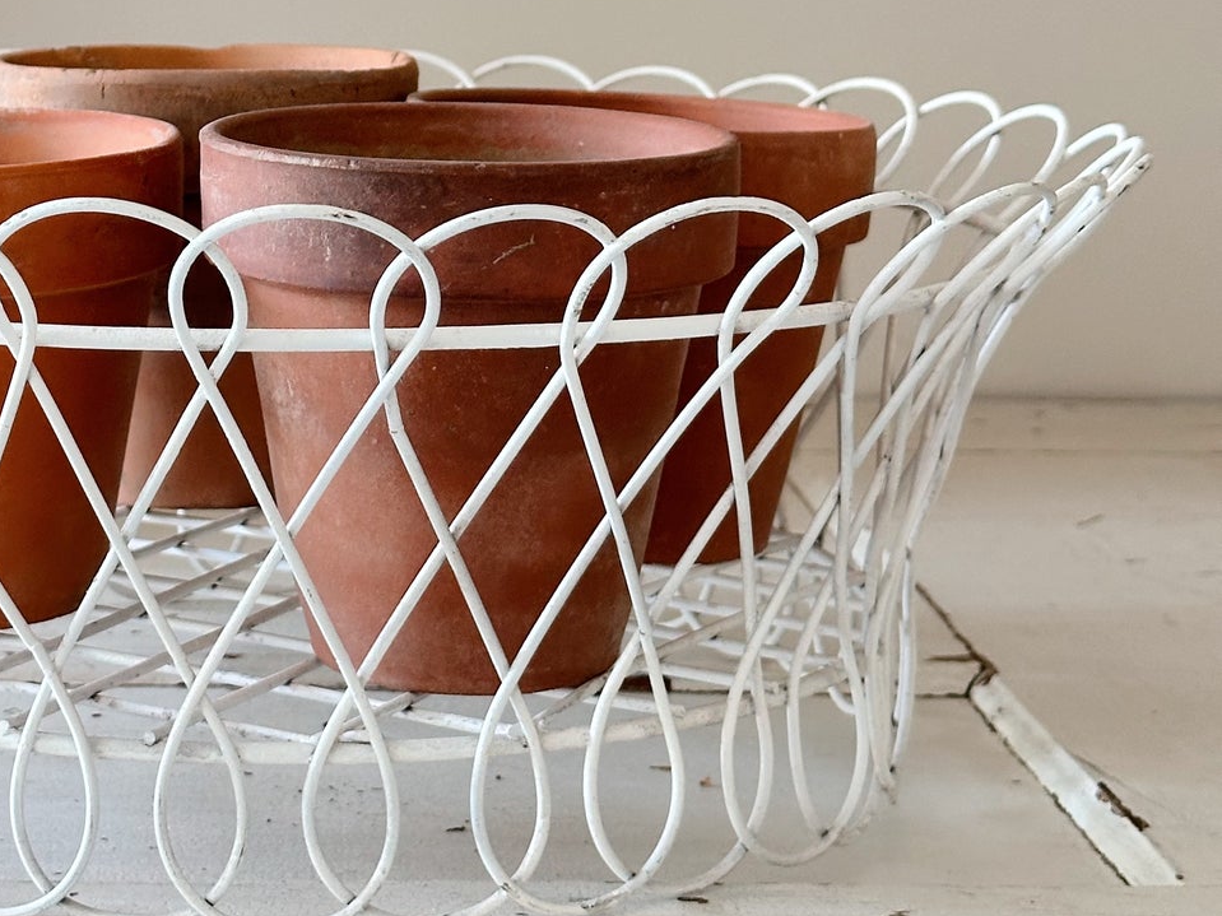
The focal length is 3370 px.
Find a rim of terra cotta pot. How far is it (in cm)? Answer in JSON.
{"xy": [461, 180], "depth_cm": 66.4}
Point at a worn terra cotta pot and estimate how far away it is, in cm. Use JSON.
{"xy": [464, 386], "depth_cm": 67.7}
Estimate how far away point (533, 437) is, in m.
0.682
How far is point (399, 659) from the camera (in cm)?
69.8
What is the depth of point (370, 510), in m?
0.691
